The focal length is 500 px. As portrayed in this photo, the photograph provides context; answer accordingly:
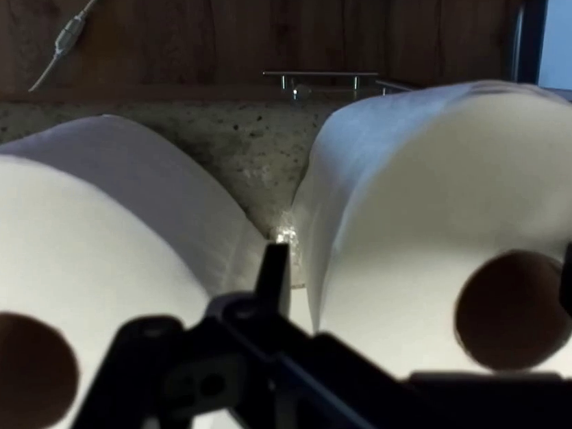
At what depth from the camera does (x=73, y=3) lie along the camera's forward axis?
41.86 inches

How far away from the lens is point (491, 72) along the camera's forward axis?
42.69 inches

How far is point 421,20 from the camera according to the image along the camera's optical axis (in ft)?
3.455

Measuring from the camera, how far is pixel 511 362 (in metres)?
0.164

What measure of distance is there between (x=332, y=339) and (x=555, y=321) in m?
0.108

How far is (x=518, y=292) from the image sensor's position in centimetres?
17.2

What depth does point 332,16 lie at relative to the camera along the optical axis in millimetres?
1054

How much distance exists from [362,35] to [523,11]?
34.5 centimetres

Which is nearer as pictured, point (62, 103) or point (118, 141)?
point (118, 141)

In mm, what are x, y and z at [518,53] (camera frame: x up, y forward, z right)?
(352, 1050, 506)

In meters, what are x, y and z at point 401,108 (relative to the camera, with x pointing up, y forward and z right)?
(0.036, 0.166, 0.039)

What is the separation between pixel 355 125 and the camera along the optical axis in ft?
0.645

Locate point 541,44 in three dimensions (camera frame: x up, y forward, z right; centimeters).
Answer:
(34.1, 96.0, 51.1)

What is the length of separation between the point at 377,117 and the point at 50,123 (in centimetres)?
16.5

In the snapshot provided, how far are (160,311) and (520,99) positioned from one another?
0.121 meters

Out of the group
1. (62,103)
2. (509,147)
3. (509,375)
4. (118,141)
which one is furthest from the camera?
(62,103)

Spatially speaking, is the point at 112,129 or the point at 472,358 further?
the point at 112,129

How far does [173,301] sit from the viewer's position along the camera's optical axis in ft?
0.502

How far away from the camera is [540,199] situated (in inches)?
5.67

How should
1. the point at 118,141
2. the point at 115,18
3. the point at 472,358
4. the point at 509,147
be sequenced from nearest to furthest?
the point at 509,147
the point at 472,358
the point at 118,141
the point at 115,18

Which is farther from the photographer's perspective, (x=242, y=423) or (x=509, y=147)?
(x=509, y=147)

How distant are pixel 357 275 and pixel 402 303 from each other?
0.018 metres

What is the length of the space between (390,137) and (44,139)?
4.65 inches
